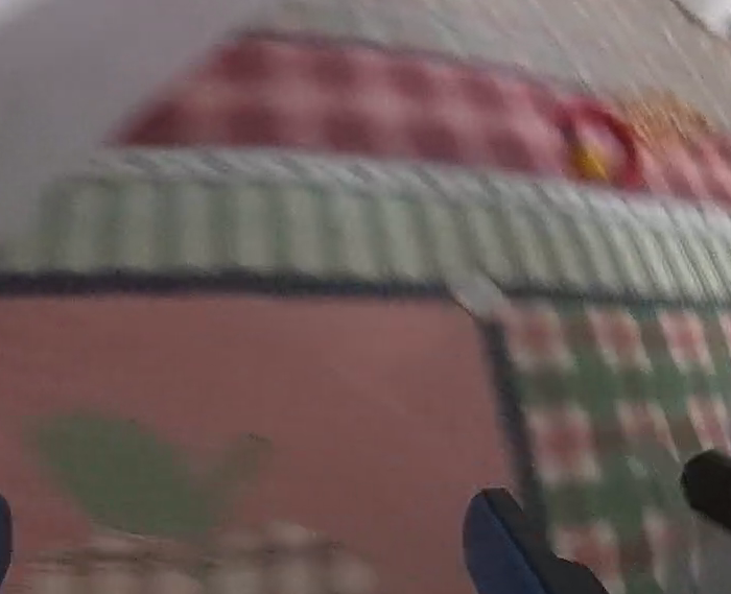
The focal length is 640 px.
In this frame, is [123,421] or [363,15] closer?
[123,421]

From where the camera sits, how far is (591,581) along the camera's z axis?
3.34 inches

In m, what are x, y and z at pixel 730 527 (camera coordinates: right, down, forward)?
(0.096, 0.055, 0.136)

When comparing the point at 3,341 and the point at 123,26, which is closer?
the point at 3,341

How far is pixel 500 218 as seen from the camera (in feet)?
0.987

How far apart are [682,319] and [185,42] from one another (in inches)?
11.04

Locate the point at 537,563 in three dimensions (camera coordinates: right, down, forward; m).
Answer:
(0.027, 0.039, 0.089)

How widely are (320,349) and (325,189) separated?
0.079 meters

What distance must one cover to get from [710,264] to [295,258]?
0.253 m

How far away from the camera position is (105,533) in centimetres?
17.2

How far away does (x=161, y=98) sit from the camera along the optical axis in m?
0.279

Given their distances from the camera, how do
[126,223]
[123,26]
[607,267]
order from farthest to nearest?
[607,267] > [126,223] > [123,26]

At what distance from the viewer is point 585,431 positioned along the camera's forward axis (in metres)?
0.249

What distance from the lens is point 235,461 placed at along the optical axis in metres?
0.199

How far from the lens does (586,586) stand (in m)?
0.084

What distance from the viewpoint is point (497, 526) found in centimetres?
9.9

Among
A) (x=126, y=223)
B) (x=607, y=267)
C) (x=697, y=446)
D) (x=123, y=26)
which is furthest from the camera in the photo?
(x=607, y=267)

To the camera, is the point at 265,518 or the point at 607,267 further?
the point at 607,267

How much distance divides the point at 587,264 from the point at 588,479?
0.111 m

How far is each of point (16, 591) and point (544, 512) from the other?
183 mm

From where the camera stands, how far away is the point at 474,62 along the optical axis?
0.374 metres

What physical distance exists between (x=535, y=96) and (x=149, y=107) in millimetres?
230

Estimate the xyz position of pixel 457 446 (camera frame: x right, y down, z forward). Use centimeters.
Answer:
(3.5, 5.3, 22.7)
